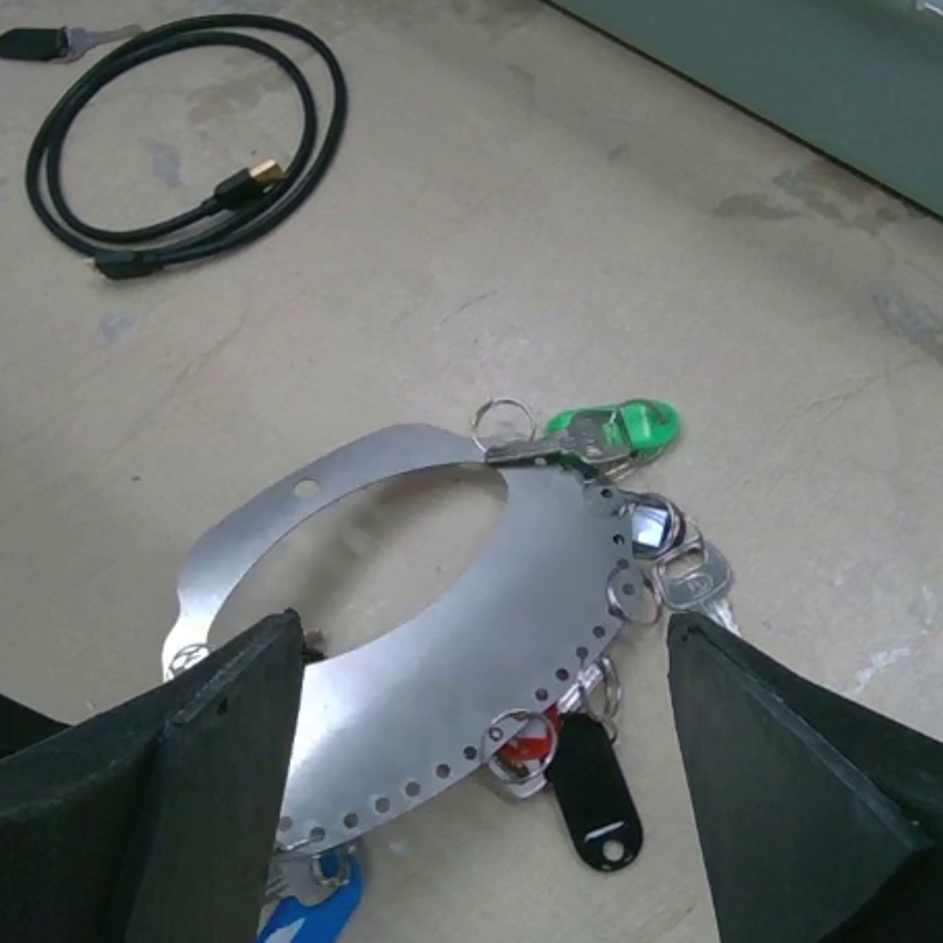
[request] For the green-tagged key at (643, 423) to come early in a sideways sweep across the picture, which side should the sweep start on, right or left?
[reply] right
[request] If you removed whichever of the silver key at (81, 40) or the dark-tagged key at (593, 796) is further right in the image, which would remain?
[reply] the silver key
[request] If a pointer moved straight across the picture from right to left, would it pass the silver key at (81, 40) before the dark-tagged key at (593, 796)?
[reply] no
